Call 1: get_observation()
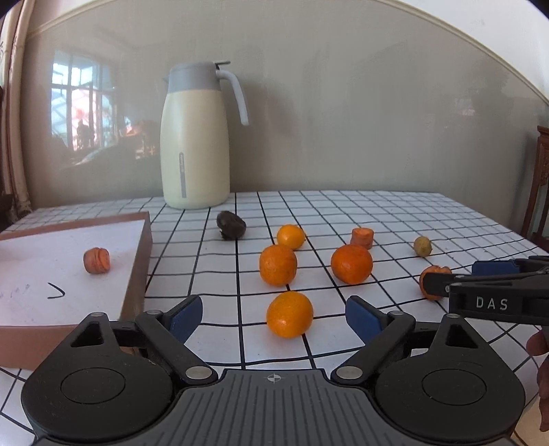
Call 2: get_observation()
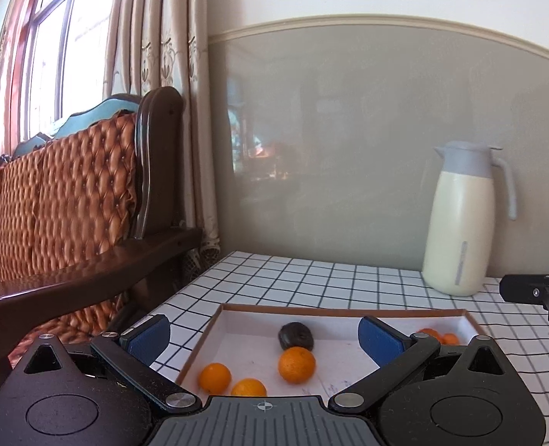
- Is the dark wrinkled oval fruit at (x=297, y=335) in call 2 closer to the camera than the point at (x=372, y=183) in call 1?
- yes
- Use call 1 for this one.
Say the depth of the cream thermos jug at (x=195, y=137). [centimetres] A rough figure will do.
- around 40 cm
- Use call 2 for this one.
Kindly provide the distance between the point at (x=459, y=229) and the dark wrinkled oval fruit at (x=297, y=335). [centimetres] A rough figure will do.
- around 33 cm
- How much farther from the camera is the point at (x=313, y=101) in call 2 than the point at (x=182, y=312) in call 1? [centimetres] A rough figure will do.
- 48 cm
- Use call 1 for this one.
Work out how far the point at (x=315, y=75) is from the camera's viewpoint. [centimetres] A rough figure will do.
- around 51 cm
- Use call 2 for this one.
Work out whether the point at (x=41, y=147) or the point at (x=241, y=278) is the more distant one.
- the point at (x=41, y=147)
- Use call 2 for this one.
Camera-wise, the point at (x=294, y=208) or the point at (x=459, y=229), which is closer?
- the point at (x=459, y=229)
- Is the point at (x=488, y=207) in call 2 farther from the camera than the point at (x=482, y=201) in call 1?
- no
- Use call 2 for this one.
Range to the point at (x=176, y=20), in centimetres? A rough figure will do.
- around 57 cm
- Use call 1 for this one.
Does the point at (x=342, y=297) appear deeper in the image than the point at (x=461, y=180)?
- no
